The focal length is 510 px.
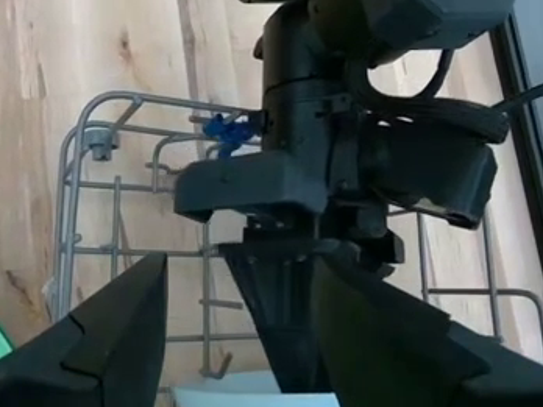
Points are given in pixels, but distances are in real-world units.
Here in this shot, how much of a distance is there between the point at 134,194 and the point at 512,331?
0.391m

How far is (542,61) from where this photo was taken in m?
1.909

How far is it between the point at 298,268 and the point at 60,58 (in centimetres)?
26.7

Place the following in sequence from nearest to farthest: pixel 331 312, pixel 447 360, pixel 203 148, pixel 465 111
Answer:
pixel 447 360
pixel 331 312
pixel 465 111
pixel 203 148

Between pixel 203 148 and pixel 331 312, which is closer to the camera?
pixel 331 312

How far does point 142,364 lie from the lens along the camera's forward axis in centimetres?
7.6

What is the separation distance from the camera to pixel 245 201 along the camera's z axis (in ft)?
0.635

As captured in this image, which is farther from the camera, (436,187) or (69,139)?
(69,139)

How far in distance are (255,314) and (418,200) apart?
92mm

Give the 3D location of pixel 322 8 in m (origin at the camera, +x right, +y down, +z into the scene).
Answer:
(0.022, -0.090, 0.234)

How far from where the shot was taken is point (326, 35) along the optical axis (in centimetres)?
23.7

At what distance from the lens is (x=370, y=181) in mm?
246

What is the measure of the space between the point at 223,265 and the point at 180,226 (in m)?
0.048

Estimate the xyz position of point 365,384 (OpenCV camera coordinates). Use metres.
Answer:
(0.015, 0.029, 0.085)

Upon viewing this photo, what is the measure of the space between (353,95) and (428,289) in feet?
0.979

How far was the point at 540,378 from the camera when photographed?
2.53 inches

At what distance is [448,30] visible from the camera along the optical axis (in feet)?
0.682

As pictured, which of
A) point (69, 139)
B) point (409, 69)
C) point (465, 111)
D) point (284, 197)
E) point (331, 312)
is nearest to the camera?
point (331, 312)

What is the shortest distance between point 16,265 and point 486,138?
30.2 centimetres

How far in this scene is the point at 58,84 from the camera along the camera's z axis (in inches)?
14.48

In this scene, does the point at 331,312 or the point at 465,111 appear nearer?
the point at 331,312

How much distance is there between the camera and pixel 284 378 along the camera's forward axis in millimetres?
241

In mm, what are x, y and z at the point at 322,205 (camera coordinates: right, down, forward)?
(20, 0, 210)
